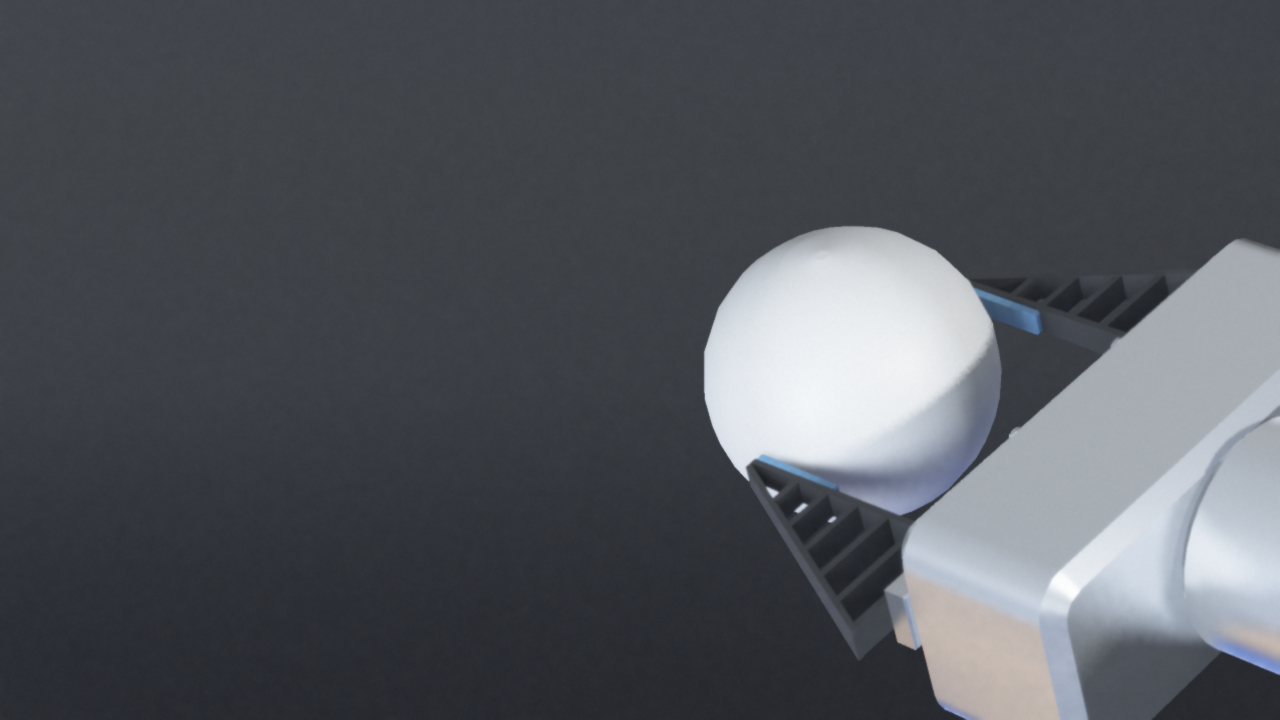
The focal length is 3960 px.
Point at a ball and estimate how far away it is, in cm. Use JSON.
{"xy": [855, 366], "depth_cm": 85.6}
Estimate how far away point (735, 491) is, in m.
1.510
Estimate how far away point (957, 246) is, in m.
1.336
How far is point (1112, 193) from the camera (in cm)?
130.4
